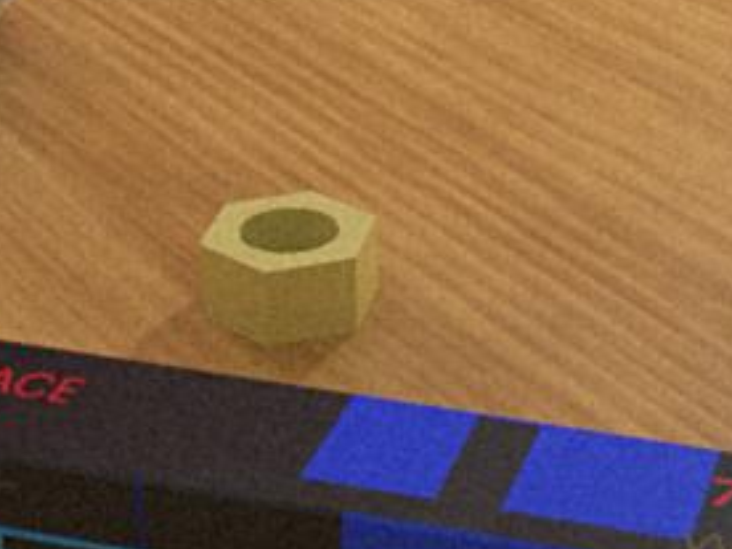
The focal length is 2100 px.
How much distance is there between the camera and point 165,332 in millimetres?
517

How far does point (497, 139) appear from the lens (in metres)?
0.613

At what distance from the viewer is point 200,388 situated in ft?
1.379

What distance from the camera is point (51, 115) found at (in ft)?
2.076

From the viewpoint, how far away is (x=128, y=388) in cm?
42.1
